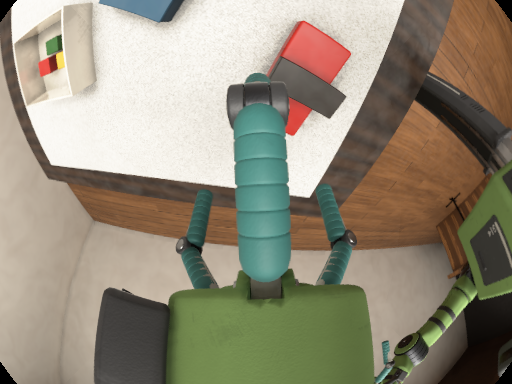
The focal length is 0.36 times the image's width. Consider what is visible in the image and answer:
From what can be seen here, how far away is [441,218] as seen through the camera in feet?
7.300

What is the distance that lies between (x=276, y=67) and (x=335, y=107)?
0.373 feet

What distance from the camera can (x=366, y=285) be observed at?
2384 millimetres

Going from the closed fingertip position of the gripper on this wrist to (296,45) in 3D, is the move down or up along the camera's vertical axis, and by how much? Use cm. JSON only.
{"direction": "up", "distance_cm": 18.0}

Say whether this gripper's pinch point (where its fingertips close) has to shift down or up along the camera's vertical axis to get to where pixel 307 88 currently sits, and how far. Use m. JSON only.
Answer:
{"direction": "up", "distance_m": 0.130}

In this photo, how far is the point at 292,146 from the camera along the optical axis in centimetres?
36.9

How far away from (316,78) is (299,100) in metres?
0.043

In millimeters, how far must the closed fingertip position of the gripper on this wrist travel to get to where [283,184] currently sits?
90

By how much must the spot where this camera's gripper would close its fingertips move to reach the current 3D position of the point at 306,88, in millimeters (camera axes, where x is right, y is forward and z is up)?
(69, 102, 130)

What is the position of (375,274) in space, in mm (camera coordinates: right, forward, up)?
(2086, 2536, -1440)

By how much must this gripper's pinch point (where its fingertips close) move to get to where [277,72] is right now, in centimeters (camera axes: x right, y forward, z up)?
(2.5, 8.4, 14.3)

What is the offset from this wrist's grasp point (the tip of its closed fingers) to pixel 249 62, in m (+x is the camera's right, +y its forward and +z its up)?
(-0.015, 0.111, 0.184)

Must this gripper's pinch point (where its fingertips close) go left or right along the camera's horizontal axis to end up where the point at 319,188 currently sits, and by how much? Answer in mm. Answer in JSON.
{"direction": "right", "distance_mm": 47}

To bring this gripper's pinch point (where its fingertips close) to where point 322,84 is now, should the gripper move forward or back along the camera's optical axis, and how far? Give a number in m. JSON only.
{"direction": "forward", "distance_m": 0.095}

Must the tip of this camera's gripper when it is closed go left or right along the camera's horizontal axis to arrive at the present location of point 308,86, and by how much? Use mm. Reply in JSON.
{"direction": "right", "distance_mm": 71}

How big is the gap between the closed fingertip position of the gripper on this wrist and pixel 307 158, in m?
0.288

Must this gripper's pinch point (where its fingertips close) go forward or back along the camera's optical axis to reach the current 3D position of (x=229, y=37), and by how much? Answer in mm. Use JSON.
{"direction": "forward", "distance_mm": 78}

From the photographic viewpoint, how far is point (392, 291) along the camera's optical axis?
2.334 metres

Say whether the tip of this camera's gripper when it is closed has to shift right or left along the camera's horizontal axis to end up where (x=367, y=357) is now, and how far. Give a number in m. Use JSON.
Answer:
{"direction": "right", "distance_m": 0.027}

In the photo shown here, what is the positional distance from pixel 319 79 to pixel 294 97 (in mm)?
47
